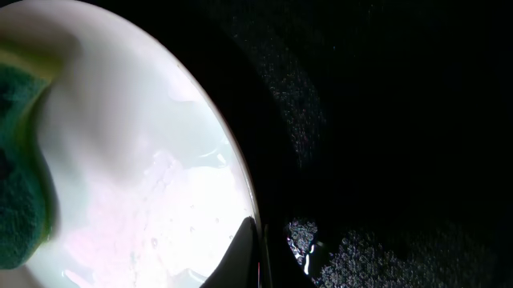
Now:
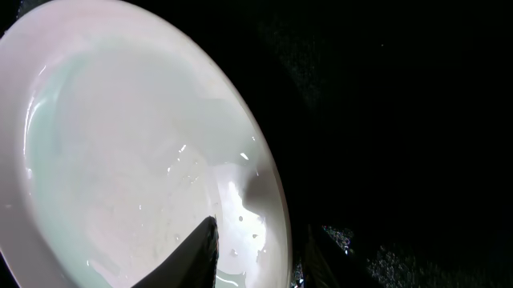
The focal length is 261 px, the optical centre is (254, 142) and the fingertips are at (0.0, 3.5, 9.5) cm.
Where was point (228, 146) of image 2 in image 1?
[201, 147]
